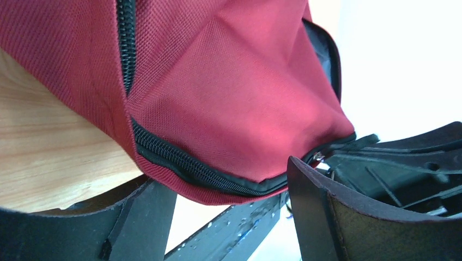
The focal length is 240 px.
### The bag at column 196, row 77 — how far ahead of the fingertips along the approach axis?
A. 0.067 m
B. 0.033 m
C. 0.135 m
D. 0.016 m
B. 0.033 m

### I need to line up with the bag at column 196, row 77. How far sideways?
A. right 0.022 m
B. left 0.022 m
B. left 0.022 m

